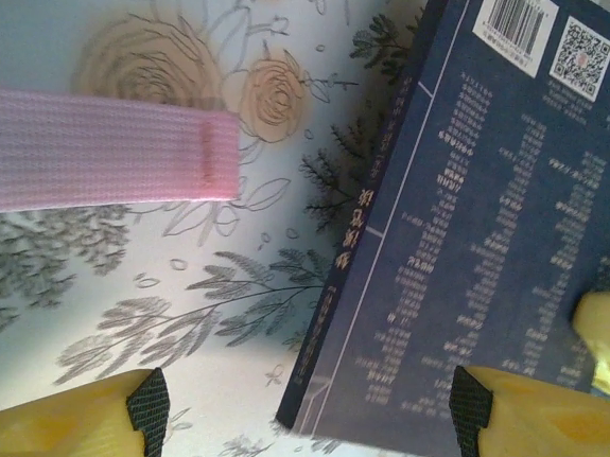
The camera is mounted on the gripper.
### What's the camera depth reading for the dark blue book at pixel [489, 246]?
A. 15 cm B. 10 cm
A

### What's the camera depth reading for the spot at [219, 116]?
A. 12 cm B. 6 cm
A

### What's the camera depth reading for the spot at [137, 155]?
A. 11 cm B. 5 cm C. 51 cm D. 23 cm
A

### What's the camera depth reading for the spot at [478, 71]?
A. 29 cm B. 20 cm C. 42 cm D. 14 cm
D

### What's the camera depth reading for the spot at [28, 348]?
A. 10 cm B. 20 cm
A

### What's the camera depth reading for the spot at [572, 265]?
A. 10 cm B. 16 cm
B

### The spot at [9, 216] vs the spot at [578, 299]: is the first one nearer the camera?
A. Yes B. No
A

